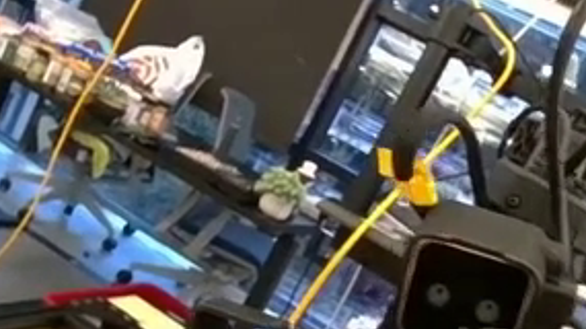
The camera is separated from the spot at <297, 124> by 11.9 feet.
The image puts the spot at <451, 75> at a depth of 3.9 feet.
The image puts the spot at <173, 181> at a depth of 11.6 feet.
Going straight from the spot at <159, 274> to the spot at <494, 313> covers 10.2 feet.
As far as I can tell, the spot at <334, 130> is 11.8 feet from the camera.
